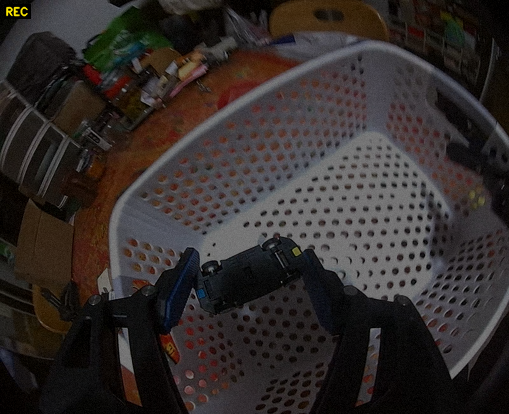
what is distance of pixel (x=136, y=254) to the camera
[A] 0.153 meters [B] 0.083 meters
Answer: A
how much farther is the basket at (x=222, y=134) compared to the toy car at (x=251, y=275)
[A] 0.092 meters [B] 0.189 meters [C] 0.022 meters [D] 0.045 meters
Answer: D
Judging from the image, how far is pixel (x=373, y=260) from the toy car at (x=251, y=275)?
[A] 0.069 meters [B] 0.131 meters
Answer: B
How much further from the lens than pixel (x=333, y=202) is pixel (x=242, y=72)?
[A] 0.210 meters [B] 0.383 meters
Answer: A
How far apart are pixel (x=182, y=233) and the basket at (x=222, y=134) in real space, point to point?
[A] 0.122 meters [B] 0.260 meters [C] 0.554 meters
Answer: A
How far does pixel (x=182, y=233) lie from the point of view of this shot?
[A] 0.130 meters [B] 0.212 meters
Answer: B
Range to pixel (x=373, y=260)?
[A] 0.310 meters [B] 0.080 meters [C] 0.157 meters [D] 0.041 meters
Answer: C
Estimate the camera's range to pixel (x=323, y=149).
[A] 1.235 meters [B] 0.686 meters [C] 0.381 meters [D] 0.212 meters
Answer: D
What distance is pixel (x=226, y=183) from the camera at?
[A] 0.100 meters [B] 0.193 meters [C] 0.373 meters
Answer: B
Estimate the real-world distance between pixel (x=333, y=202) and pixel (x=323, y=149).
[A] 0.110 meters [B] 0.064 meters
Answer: B
